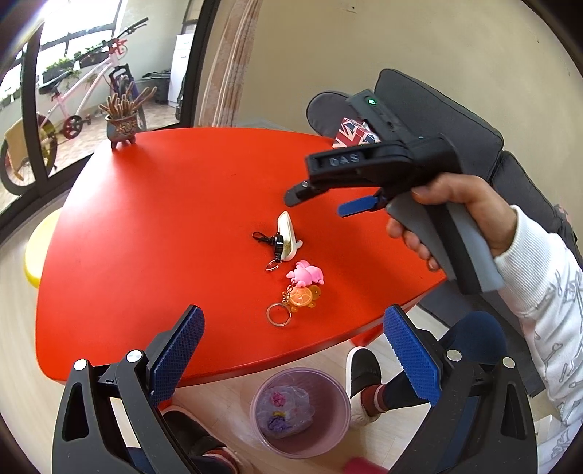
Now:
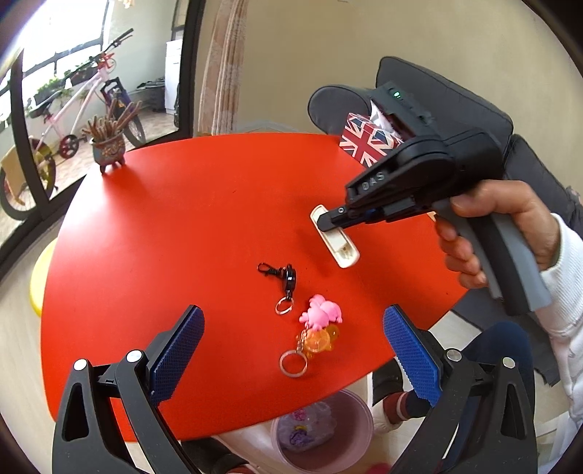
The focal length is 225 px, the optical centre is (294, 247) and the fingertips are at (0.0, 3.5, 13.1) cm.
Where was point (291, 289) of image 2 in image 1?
[280, 252]
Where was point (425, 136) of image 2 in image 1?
[389, 141]
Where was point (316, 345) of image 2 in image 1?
[299, 299]
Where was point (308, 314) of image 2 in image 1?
[294, 273]
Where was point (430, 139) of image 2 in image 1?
[393, 144]
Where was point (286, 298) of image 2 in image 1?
[275, 260]
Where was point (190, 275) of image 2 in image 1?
[191, 239]
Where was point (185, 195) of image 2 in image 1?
[190, 174]
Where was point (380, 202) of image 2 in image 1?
[344, 183]
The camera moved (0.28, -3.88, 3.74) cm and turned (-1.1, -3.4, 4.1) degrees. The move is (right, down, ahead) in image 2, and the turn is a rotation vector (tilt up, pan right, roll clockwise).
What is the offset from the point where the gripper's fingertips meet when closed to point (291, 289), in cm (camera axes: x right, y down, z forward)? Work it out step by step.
Same point in image 1: (280, 252)
Lens distortion: small
Corrected for the turn = (280, 252) rotated by (1.1, 3.4, -4.1) degrees = (294, 248)
Disparity in y = 248 − 289 = -41 px
Pixels from centre = 248 − 247 = 1 px
Depth = (focal length × move down − pixels from centre × move ahead) / disparity = (225 × (-3.88) − 1 × 3.74) / (-41) = (-873 − 3.74) / (-41) = -876.74 / (-41) = 21.4 cm
Right of the camera = (x − centre x) × depth / focal length = (291 − 294) × 21.4 / 225 = -0.3 cm
Down from the camera = (y − centre y) × depth / focal length = (289 − 247) × 21.4 / 225 = 4.0 cm
Offset = (right, down, depth) − fingertips = (-0.3, 4.0, 21.4) − (0.0, 3.5, 13.1) = (-0.3, 0.5, 8.3) cm
Between the fingers? no
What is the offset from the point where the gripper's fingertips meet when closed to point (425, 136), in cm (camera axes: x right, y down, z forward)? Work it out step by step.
Same point in image 1: (389, 141)
Lens distortion: too large to triangulate
Depth by eye ≈ 11.3 cm
Right of the camera ≈ 8.4 cm
Down from the camera ≈ -7.1 cm
Offset = (right, down, depth) − fingertips = (8.4, -7.1, 11.3) − (0.0, 3.5, 13.1) = (8.4, -10.6, -1.8) cm
Between the fingers? no
